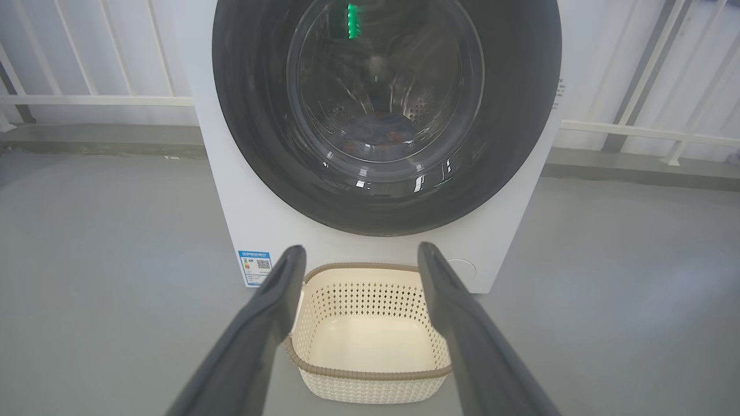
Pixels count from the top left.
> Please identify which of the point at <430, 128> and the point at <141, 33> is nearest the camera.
point at <430, 128>
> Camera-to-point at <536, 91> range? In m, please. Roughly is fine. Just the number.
0.38
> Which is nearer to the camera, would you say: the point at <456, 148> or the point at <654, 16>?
point at <456, 148>
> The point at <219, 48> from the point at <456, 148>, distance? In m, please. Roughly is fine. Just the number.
0.36
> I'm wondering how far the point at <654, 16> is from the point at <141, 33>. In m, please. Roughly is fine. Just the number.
1.94
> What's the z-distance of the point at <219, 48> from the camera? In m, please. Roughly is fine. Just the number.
0.35
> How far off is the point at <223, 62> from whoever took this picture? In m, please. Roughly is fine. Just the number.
0.36
